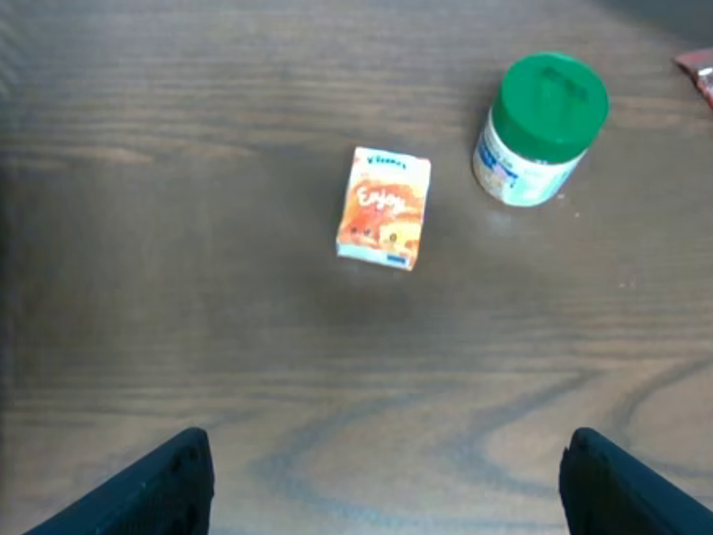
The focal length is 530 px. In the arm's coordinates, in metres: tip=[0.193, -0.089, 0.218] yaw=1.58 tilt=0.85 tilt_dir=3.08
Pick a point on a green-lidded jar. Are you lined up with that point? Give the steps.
Green-lidded jar: pixel (549, 113)
Where the gripper would land, going straight down: (350, 478)
Gap right in the image ≈ 0.109 m
Gap up in the image ≈ 0.199 m
Image right, in the arm's axes = (cos(yaw), sin(yaw)) = (cos(1.58), sin(1.58)) = (-0.009, 1.000)
Image up, in the arm's axes = (-sin(yaw), cos(yaw)) = (-1.000, -0.009)
Move = gap right * image right + gap up * image up = 0.109 * (-0.009, 1.000) + 0.199 * (-1.000, -0.009) = (-0.200, 0.107) m
Target = tip + move = (0.193, -0.089) + (-0.200, 0.107) = (-0.007, 0.018) m
Distance to move = sqrt((-0.200)^2 + 0.107^2) = 0.227 m
Lined up (within 0.02 m)? 0.227 >= 0.02, so no
